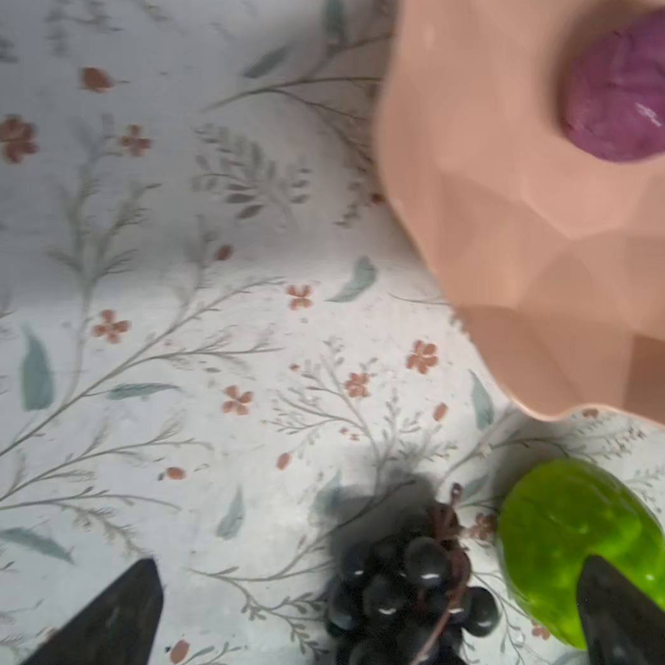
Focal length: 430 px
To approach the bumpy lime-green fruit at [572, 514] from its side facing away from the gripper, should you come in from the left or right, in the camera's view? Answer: right
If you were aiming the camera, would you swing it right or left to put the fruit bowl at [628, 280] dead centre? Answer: right
